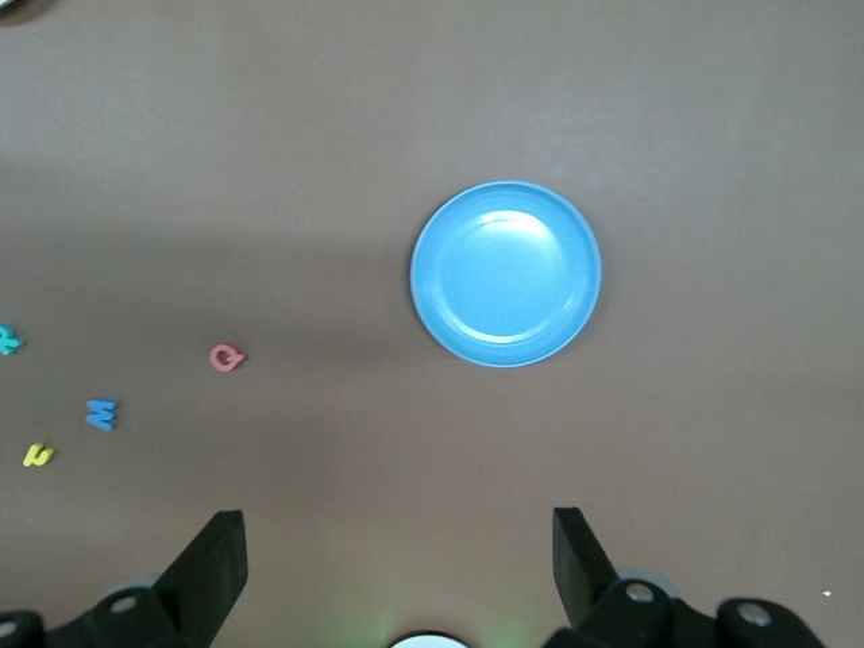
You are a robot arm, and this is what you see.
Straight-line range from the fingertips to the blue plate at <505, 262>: 42.9 centimetres.
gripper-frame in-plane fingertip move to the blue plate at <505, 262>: Right by 9.1 centimetres; up by 8.1 centimetres.
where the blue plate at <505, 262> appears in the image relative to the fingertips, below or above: Above.
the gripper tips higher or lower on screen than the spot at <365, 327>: Lower.
